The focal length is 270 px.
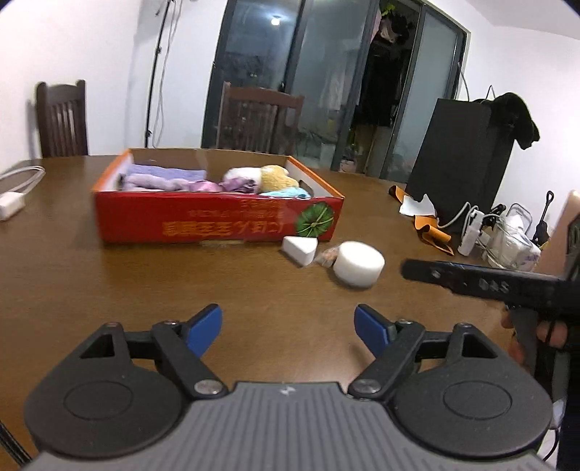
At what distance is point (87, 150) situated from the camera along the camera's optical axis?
34.35 inches

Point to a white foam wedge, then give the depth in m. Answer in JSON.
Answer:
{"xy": [300, 249], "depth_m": 0.332}

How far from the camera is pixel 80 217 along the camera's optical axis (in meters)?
0.31

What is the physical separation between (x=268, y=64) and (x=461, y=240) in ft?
6.31

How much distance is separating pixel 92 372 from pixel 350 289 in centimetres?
28.8

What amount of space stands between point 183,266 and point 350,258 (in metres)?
0.19

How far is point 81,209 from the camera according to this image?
33.3 cm

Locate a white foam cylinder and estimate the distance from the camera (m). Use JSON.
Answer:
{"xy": [358, 265], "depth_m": 0.309}

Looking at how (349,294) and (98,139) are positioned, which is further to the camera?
(98,139)

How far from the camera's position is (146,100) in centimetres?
150.3

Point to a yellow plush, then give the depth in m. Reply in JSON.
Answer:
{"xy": [276, 178], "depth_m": 0.452}

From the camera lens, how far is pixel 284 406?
5.3cm

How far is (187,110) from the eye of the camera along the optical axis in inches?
65.00

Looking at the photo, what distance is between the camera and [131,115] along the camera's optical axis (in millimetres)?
1515

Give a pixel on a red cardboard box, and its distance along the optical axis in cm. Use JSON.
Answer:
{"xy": [218, 217], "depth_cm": 31.5}

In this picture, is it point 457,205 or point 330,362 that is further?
point 457,205

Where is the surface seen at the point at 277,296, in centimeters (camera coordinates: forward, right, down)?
(27.8, -1.2, 5.6)

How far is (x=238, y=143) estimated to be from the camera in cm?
133.9

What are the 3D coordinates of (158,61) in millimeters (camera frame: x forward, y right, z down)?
(1341, -857, -1197)

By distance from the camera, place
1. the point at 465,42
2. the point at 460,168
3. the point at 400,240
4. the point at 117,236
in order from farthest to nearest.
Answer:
the point at 465,42, the point at 460,168, the point at 400,240, the point at 117,236

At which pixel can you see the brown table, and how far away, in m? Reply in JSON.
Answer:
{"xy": [109, 283], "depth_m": 0.232}

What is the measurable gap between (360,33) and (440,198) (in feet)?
6.60

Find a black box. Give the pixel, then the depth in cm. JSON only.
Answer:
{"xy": [460, 170], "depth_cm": 53.5}
